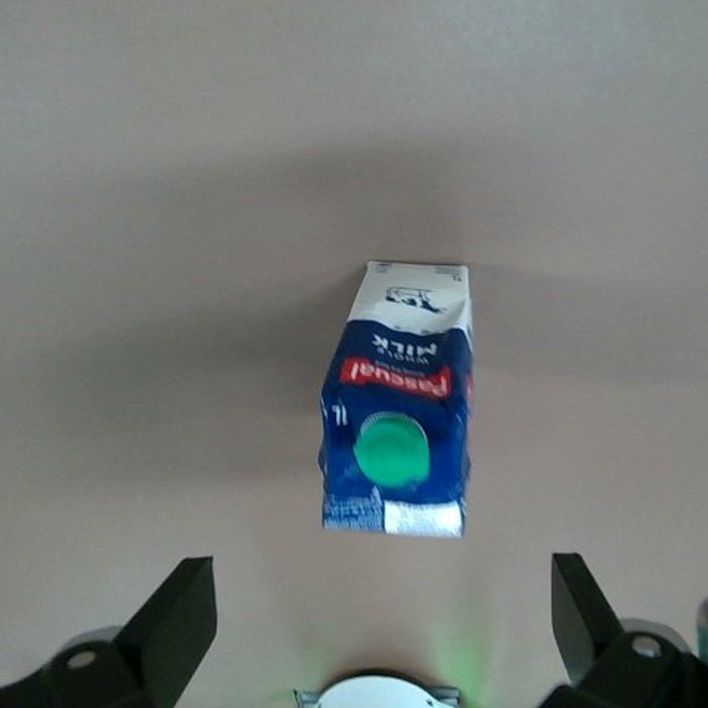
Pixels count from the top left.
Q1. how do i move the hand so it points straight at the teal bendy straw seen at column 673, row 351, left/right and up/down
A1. I can't answer that: there isn't a teal bendy straw in the photo.

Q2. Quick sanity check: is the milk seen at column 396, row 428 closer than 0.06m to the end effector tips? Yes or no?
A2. no

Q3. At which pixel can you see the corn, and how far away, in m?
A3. No corn in view, so I can't say.

